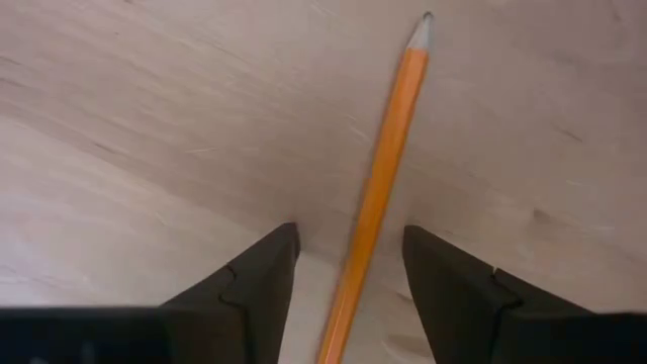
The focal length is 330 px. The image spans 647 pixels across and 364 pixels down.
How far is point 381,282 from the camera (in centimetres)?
10.6

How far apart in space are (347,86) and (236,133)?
3.5 cm

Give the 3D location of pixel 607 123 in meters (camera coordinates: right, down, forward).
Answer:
(0.085, -0.017, 0.097)

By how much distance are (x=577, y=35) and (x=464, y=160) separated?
0.152ft

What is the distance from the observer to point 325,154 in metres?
0.097

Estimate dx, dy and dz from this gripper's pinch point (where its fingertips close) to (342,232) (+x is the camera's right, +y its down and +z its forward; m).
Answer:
(-0.004, -0.003, -0.007)

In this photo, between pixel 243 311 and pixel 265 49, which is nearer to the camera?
pixel 243 311

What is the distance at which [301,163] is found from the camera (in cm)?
9.8

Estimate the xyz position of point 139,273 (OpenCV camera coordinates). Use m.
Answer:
(-0.058, 0.029, 0.103)

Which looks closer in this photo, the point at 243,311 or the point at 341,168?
the point at 243,311

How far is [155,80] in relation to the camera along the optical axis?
0.092m

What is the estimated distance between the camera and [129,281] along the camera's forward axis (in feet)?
0.340

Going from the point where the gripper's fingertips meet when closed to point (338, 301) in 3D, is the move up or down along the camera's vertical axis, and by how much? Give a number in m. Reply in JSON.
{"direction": "down", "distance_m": 0.020}

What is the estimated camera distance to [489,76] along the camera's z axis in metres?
0.094

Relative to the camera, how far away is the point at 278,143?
9.7cm

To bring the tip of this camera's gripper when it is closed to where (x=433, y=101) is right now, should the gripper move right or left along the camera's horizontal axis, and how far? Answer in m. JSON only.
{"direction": "right", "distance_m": 0.022}

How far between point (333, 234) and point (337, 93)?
42 millimetres

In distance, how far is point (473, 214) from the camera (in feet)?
0.334

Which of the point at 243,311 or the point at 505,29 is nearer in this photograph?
the point at 243,311

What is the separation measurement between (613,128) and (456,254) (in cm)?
6.7

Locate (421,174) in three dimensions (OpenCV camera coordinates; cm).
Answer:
(3.0, -0.2, 9.9)

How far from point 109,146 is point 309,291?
0.246 feet

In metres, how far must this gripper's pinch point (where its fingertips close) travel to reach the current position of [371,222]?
0.011

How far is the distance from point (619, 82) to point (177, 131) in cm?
13.0

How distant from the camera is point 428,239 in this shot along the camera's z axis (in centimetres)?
8.9
